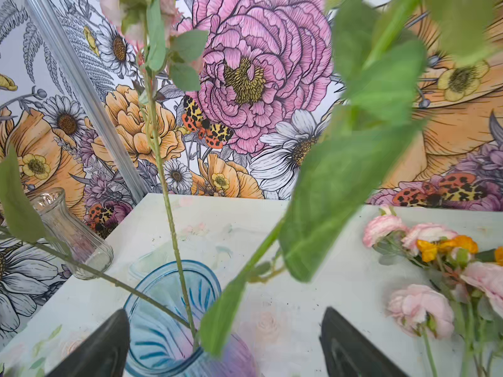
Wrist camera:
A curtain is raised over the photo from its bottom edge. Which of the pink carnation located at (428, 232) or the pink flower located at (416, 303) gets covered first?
The pink flower.
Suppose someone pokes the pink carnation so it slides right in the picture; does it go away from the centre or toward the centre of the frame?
Away from the centre.
